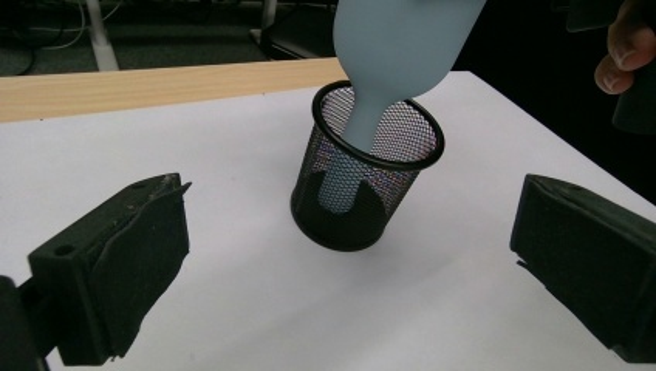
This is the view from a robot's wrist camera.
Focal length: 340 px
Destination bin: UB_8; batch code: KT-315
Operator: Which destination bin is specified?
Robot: UB_8
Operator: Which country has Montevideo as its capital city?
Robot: Uruguay
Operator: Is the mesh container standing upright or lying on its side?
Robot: Standing upright
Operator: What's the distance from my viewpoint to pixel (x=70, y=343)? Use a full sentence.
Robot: The distance from the camera to pixel (x=70, y=343) is 5.7 cm.
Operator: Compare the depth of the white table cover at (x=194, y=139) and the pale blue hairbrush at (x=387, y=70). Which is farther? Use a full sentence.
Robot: Of the white table cover at (x=194, y=139) and the pale blue hairbrush at (x=387, y=70), the one farther from the camera is the white table cover.
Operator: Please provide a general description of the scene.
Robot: A black mesh cup stands on a white surface with a pale blue, paddle-shaped object inside it. Two dark gripper jaws are visible on either side, and part of a person's hand appears at the upper right. A strip of light wood and some cables can be seen in the background.
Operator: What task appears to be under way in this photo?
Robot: A gripper appears to be positioned to handle the mesh cup or the pale blue object in it.
